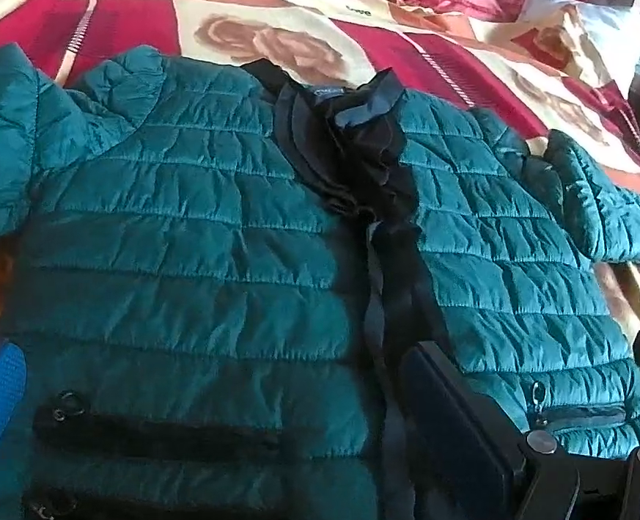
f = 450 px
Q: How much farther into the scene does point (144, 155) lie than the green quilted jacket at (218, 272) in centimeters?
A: Approx. 4.8 centimetres
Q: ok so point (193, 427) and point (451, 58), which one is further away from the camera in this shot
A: Point (451, 58)
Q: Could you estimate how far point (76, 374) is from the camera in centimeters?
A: Approx. 18.2 centimetres
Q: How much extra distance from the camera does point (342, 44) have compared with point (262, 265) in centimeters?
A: Approx. 33.3 centimetres
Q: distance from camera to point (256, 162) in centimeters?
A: Approx. 31.7 centimetres
